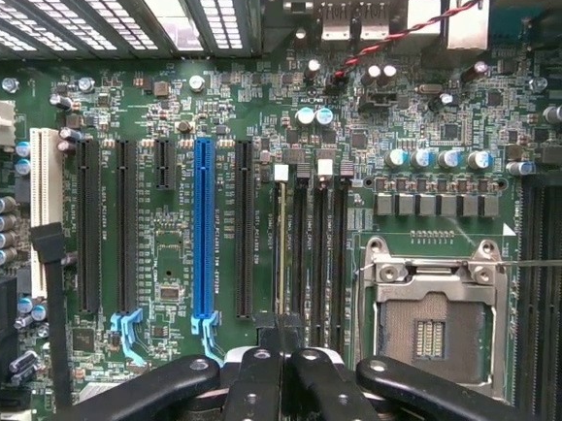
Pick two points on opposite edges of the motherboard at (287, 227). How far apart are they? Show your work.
Physical size ≈ 26.5 cm
Opposite edges: (17, 238), (522, 218)
Size in the image = √((522 - 17)² + (238 - 218)²) = 505 px
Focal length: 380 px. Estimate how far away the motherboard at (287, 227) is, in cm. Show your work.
Distance from the camera = focal length × physical size / size in the image = 380 × 26.5 / 505 = 19.9 cm
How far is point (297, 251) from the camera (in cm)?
19.7
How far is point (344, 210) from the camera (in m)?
0.19
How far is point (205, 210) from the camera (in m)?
0.19
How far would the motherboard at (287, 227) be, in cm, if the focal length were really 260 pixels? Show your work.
Distance from the camera = focal length × physical size / size in the image = 260 × 26.5 / 505 = 13.6 cm
